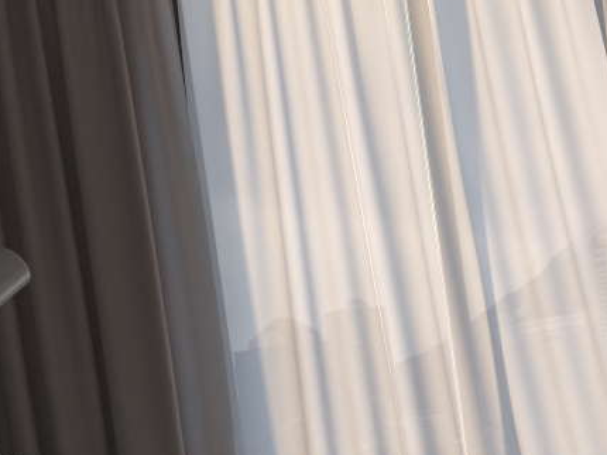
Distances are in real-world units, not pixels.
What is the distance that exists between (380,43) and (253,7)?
416mm

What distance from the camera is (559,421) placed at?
162 inches

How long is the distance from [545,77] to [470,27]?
0.33 metres

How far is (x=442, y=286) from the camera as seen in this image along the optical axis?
13.7ft

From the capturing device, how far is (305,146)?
160 inches

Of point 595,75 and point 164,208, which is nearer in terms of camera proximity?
point 164,208

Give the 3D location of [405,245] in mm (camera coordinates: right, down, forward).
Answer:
(334, 57, 4060)

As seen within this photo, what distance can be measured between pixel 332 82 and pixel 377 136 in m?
0.22

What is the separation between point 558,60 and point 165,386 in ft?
5.58

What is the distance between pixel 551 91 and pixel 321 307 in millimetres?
1099

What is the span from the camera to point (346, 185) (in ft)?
13.3

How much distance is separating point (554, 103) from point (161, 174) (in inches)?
53.2

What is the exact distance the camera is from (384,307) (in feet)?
13.6

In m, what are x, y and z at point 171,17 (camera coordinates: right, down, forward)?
(-0.40, -0.65, 4.01)

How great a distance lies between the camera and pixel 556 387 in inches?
163

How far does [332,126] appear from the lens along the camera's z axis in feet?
13.3

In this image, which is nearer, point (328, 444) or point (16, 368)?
point (16, 368)

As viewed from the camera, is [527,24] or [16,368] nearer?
[16,368]

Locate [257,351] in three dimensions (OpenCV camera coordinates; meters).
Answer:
(-0.14, 0.40, 4.02)

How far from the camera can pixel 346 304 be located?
13.4ft

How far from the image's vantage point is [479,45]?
13.7 feet
